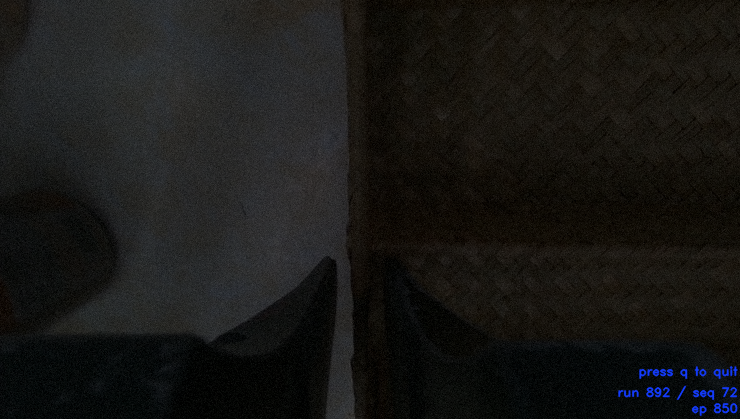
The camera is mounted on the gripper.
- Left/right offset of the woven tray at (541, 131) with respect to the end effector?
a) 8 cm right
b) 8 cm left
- a) 8 cm right
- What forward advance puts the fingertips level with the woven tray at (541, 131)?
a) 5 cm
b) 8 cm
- a) 5 cm
